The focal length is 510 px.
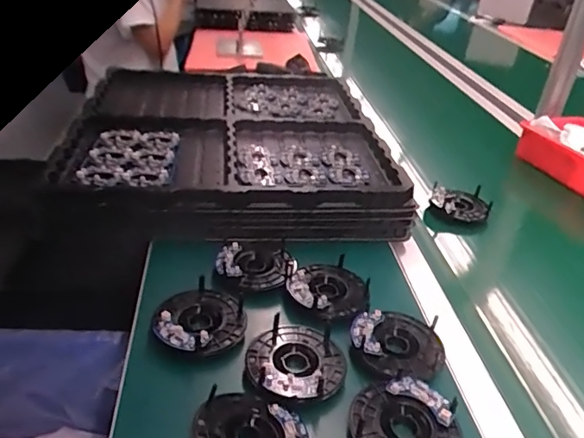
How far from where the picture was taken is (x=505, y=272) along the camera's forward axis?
4.625 ft

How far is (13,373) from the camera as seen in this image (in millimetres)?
775

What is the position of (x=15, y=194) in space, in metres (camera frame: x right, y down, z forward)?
(-0.384, -0.034, 0.708)

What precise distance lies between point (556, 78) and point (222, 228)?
2.991ft

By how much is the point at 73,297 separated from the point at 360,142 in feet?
2.189

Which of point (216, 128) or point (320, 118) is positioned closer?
point (216, 128)

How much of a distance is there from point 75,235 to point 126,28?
85.0cm

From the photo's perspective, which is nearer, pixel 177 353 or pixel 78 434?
pixel 177 353

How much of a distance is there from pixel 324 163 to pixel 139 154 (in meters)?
0.299

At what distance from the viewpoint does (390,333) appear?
579mm

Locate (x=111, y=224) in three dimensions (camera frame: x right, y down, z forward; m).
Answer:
(-0.249, 0.008, 0.704)

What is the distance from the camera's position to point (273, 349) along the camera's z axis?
21.45 inches

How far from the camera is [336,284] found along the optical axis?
0.647 m

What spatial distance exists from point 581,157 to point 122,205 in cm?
84.0

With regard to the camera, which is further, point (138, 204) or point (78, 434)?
point (78, 434)

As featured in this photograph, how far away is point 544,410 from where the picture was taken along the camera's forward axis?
0.547 meters

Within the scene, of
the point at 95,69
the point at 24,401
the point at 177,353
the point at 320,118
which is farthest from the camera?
the point at 95,69

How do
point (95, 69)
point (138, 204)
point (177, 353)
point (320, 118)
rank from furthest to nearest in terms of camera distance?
1. point (95, 69)
2. point (320, 118)
3. point (138, 204)
4. point (177, 353)

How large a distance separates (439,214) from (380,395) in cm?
42.5

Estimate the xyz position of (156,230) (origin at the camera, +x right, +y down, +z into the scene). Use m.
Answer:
(-0.190, 0.016, 0.714)

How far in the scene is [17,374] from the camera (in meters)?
0.779

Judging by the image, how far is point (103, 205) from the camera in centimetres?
69.1

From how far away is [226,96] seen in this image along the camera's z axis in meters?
1.126
